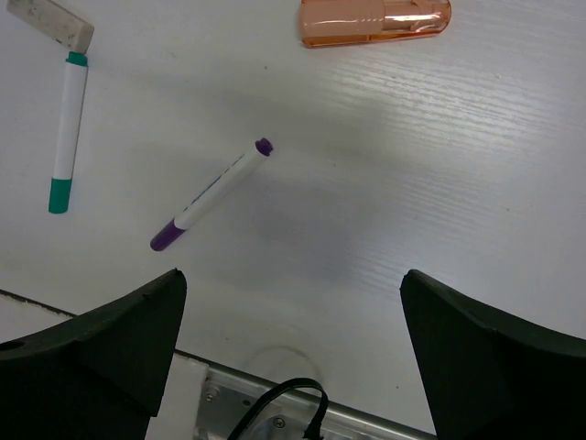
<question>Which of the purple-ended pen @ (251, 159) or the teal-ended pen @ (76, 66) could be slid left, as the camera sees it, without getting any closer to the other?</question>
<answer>the teal-ended pen</answer>
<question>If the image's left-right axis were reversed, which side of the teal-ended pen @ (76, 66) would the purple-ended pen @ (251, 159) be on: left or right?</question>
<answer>left</answer>
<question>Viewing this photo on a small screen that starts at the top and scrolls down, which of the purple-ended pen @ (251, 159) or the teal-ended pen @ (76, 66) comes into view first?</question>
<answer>the teal-ended pen</answer>
